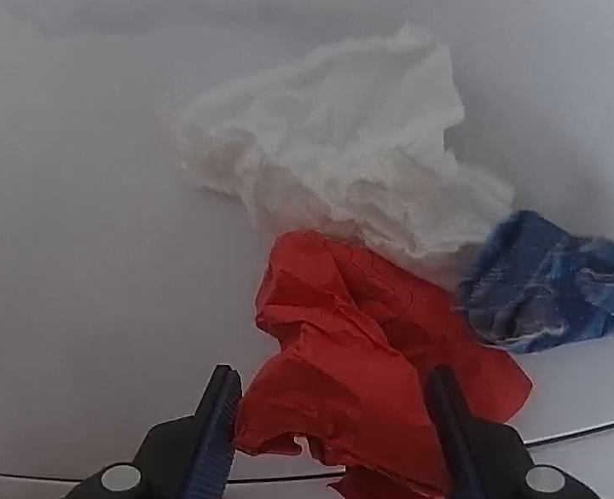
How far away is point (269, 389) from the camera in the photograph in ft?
0.368

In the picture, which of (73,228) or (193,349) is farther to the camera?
(73,228)

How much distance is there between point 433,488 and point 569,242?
73 mm

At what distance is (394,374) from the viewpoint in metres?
0.119

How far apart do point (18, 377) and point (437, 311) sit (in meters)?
0.167

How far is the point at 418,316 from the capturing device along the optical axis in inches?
5.32

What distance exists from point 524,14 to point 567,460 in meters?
0.159

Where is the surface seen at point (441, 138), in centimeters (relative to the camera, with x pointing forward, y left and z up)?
(16.2, -4.3, 3.6)

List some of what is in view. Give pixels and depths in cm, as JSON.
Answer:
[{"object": "white tissue", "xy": [350, 147], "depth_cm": 16.9}, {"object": "crumpled red paper", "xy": [350, 334], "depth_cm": 12.6}, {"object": "blue crumpled scrap", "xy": [553, 293], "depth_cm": 11.8}]

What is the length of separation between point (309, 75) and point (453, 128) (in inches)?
2.25

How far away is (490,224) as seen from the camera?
5.76 inches

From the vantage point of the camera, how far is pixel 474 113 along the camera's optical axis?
16.9cm

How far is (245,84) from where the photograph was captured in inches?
7.66

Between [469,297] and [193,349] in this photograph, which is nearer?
[469,297]

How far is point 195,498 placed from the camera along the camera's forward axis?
8.1 centimetres

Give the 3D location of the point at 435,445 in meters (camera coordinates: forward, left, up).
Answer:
(0.100, -0.026, -0.040)

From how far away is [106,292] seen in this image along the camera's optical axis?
0.188 m

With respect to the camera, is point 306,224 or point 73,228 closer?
point 306,224
